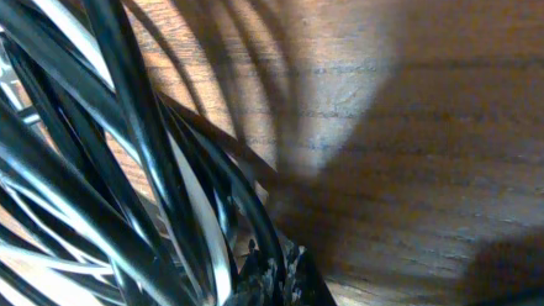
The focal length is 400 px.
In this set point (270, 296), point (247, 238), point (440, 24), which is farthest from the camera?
point (247, 238)

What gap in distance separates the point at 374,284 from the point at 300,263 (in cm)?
1.6

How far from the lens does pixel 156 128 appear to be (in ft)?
0.234

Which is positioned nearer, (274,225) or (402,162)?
(402,162)

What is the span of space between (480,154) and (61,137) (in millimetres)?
87

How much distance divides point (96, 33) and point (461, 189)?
0.064 metres

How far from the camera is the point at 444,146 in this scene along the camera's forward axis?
0.061m

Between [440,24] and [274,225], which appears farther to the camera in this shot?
[274,225]

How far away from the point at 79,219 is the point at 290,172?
0.040 meters

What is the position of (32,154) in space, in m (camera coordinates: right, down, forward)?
(-0.037, 0.000, 0.062)

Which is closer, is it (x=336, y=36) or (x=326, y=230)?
(x=336, y=36)

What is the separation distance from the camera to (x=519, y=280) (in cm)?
6.4

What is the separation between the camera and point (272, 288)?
77 millimetres

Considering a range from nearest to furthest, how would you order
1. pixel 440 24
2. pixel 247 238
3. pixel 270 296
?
pixel 440 24
pixel 270 296
pixel 247 238

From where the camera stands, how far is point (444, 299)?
0.075 metres

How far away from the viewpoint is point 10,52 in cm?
9.8

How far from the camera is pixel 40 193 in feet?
0.214

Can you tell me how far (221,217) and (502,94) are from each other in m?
0.061

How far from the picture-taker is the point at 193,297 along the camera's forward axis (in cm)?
8.6

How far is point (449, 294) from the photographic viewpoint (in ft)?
0.242

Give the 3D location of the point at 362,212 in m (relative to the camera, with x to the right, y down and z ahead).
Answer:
(0.017, 0.011, 0.076)

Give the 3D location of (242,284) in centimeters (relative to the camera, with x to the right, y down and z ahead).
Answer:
(-0.6, 2.6, 7.9)

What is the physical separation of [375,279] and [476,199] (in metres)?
0.030
